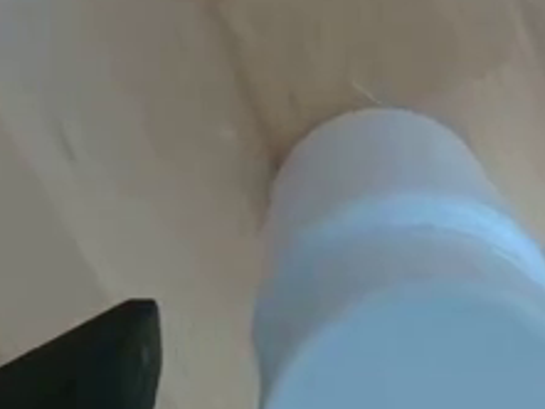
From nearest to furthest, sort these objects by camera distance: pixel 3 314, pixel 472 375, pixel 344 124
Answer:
1. pixel 472 375
2. pixel 344 124
3. pixel 3 314

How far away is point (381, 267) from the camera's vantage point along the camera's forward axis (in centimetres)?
8.1

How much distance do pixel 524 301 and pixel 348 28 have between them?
0.241 feet

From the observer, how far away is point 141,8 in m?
0.139

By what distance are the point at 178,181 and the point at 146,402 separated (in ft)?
0.183

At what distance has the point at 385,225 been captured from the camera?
90 mm

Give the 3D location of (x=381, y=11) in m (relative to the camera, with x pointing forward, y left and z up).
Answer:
(0.137, -0.019, 0.033)

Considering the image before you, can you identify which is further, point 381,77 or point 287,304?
point 381,77

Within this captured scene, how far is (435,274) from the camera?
0.254 ft

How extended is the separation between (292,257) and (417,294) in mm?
22

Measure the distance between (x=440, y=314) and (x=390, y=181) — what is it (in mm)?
28

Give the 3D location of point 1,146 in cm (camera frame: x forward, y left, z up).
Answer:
(14.8, 4.8, 1.0)

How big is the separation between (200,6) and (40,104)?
0.033 m

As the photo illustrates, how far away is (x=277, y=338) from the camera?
0.084m

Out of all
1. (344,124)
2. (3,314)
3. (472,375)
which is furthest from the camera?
(3,314)

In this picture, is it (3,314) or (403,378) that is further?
(3,314)

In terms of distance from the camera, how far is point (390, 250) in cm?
8.4

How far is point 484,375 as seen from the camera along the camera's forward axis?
7.8 centimetres

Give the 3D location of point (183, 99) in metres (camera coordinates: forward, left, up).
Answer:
(0.144, 0.015, 0.018)

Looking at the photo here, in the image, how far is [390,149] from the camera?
0.391 feet

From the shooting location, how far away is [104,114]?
145 mm

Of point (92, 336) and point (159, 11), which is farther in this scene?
point (159, 11)
